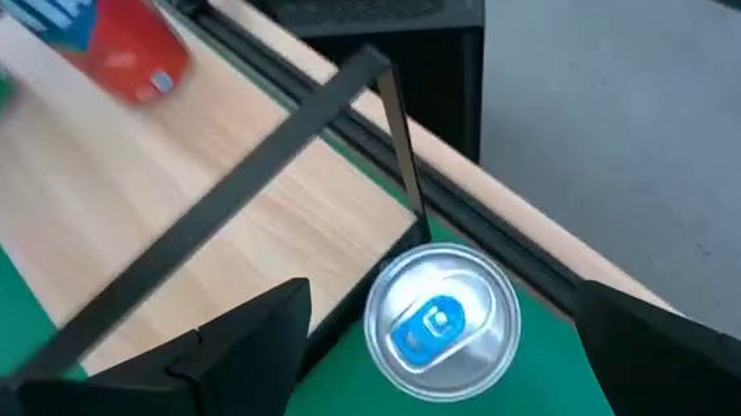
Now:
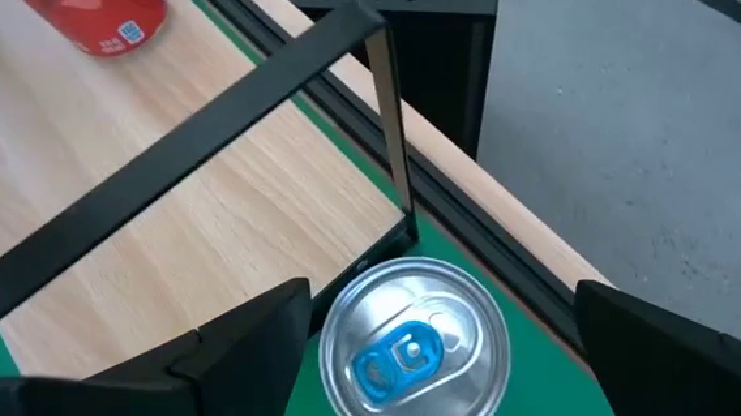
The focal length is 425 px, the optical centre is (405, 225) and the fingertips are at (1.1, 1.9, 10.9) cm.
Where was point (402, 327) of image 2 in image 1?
[430, 301]
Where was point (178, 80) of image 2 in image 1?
[205, 118]
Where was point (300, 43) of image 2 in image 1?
[326, 90]
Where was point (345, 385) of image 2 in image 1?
[387, 352]
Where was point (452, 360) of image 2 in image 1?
[472, 324]
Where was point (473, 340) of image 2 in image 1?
[488, 306]
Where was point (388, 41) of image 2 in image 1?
[394, 76]
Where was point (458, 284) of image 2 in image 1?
[473, 264]
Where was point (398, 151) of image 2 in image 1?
[408, 165]
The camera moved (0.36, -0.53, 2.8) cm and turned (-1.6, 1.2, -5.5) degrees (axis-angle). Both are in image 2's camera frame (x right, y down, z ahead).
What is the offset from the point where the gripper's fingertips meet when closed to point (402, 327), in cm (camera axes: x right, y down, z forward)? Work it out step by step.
In image 1: (430, 301)
Lens distortion: small
Without the rotation = (430, 301) rotated by (1.6, -1.2, 5.5) degrees = (414, 290)
Shift in y = 290 - 327 = -37 px
Pixels from centre = 290 - 225 = 65 px
Depth = (focal length · move down - pixels from centre · move ahead) / shift = (425 · (-0.53) - 65 · 2.8) / (-37) = (-225.25 - 182) / (-37) = -407.25 / (-37) = 11.0 cm
Right of the camera = (x - centre x) · depth / focal length = (402 - 405) · 11.0 / 425 = -0.1 cm
Down from the camera = (y - centre y) · depth / focal length = (327 - 225) · 11.0 / 425 = 2.6 cm
Offset = (right, down, depth) - fingertips = (-0.1, 2.6, 11.0) - (1.1, 1.9, 10.9) = (-1.2, 0.7, 0.1) cm
Between the fingers? yes
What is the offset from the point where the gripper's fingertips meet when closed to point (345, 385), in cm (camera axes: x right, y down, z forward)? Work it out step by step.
In image 1: (387, 352)
Lens distortion: small
Without the rotation = (387, 352) rotated by (1.6, -1.2, 5.5) degrees = (367, 337)
Shift in y = 337 - 385 = -48 px
Pixels from centre = 337 - 225 = 112 px
Depth = (focal length · move down - pixels from centre · move ahead) / shift = (425 · (-0.53) - 112 · 2.8) / (-48) = (-225.25 - 313.6) / (-48) = -538.85 / (-48) = 11.2 cm
Right of the camera = (x - centre x) · depth / focal length = (345 - 405) · 11.2 / 425 = -1.6 cm
Down from the camera = (y - centre y) · depth / focal length = (385 - 225) · 11.2 / 425 = 4.2 cm
Offset = (right, down, depth) - fingertips = (-1.6, 4.2, 11.2) - (1.1, 1.9, 10.9) = (-2.7, 2.3, 0.3) cm
Between the fingers? no
